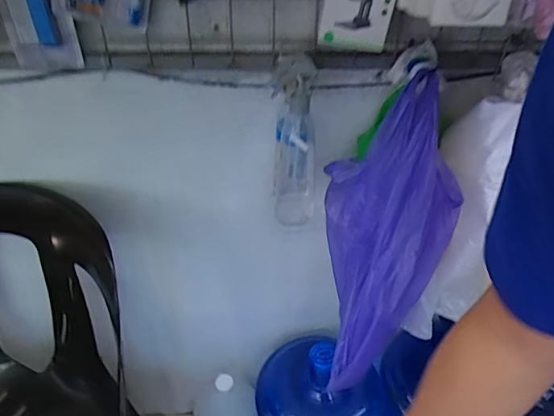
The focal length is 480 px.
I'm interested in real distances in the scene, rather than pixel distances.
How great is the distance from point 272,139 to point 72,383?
0.566 metres

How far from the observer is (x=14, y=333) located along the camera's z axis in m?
0.921

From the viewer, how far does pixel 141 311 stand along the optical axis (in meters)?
0.963

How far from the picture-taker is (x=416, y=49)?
633 millimetres

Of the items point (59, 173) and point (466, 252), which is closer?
point (466, 252)

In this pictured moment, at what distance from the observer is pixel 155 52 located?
0.659m

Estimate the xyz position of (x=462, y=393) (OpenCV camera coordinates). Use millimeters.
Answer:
(167, 167, 426)

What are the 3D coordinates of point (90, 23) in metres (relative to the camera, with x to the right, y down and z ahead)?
(-0.237, -0.234, 0.616)

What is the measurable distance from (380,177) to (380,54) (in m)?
0.171

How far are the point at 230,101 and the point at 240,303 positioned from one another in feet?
1.537

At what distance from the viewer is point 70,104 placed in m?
0.708

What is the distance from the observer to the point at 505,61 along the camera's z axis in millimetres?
647

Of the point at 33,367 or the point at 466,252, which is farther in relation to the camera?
the point at 33,367

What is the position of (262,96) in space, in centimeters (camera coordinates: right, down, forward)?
(-2.0, -16.3, 69.9)

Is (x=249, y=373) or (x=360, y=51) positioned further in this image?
(x=249, y=373)

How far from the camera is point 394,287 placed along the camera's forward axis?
2.089 feet

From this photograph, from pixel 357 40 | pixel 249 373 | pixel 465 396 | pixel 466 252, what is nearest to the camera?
pixel 465 396

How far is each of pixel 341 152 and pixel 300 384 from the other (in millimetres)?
453

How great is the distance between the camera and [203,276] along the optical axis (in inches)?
37.39

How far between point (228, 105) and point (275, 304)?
0.484 metres

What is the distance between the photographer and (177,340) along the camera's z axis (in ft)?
3.338

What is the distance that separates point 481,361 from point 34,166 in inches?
27.44

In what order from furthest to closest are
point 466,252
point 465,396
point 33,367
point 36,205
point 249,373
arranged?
point 249,373 → point 33,367 → point 36,205 → point 466,252 → point 465,396
